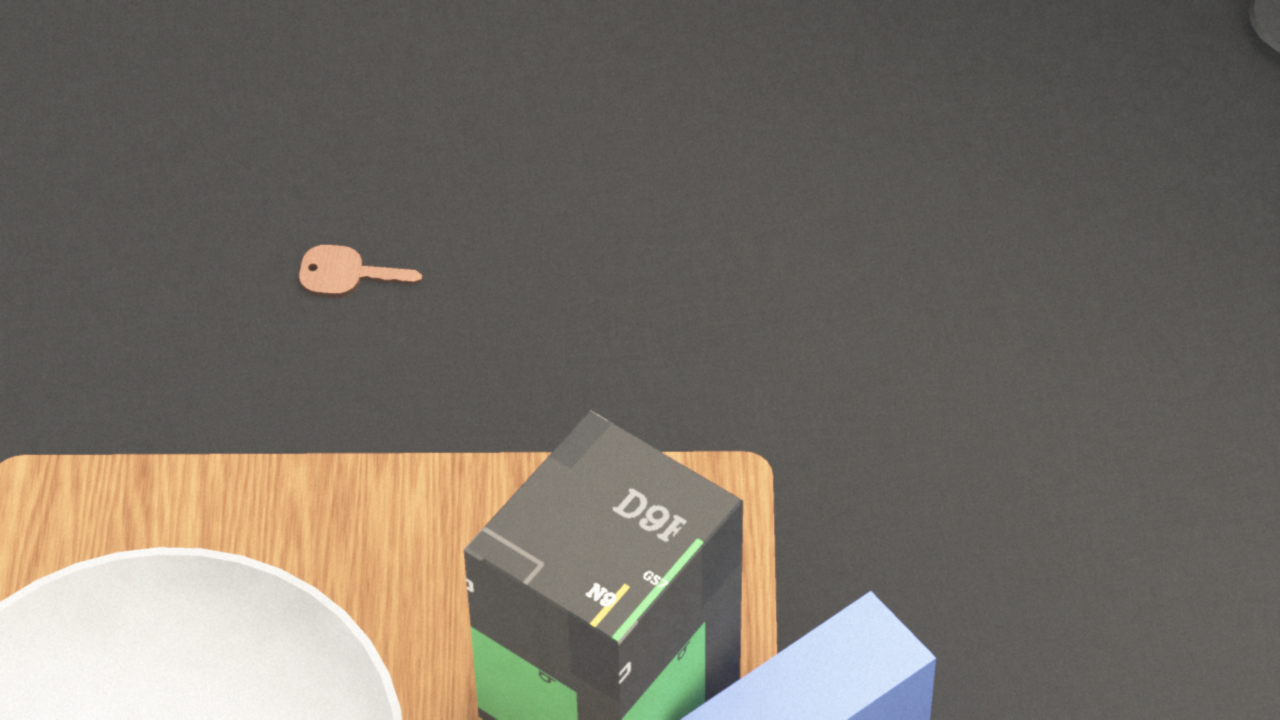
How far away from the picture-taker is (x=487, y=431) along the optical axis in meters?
1.438

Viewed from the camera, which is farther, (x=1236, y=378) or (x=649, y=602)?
(x=1236, y=378)

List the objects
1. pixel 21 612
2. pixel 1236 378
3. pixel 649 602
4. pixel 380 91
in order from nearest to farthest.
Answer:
pixel 649 602 < pixel 21 612 < pixel 1236 378 < pixel 380 91

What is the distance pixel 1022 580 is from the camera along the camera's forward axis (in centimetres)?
139.4

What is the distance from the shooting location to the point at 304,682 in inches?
53.21

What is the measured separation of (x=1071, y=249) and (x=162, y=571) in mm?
389

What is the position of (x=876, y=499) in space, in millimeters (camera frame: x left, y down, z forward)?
(-90, 53, 1417)

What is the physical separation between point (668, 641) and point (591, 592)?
4.2 centimetres

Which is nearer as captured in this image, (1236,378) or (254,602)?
(254,602)

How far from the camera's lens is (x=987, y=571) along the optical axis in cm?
139.7

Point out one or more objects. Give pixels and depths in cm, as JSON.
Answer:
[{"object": "box", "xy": [606, 586], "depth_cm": 123.8}]

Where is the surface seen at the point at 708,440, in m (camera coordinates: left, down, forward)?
(-0.026, 0.031, 1.434)

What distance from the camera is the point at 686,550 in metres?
1.246

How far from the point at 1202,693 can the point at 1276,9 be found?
1.088 feet

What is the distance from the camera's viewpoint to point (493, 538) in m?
1.250

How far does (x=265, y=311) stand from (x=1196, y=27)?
1.339 ft

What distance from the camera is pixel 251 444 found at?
1436 millimetres

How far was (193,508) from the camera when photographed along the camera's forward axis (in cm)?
141.7
